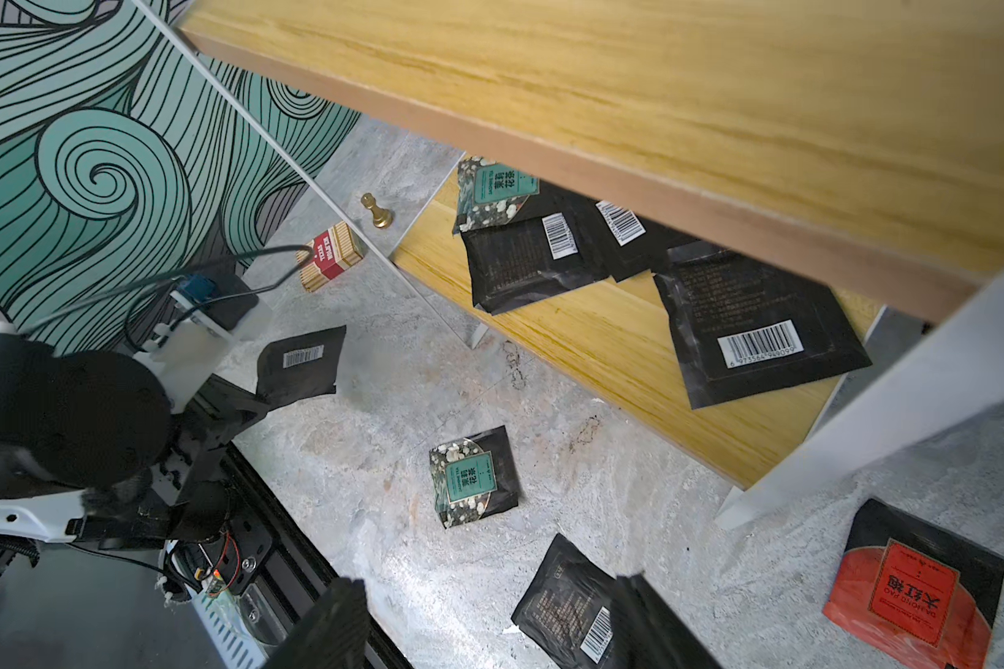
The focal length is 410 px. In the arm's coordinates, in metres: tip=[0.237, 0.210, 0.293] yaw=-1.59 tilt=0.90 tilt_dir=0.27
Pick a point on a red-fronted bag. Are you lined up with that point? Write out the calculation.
Red-fronted bag: pixel (917, 588)
Going straight down, the gripper lands at: (598, 557)
Error right in the image ≈ 0.205 m
Error up in the image ≈ -0.015 m
Image right, in the arm's axes = (cos(yaw), sin(yaw)) = (cos(-1.59), sin(-1.59)) = (-0.019, -1.000)
Image up, in the arm's axes = (-sin(yaw), cos(yaw)) = (1.000, -0.019)
Move = error right * image right + error up * image up = 0.205 * (-0.019, -1.000) + (-0.015) * (1.000, -0.019) = (-0.019, -0.205) m
Goal = tip + move = (0.237, 0.210) + (-0.019, -0.205) = (0.218, 0.005) m
Distance to move = sqrt((-0.019)^2 + (-0.205)^2) = 0.206 m
Lined up (within 0.02 m)? 0.206 >= 0.02, so no
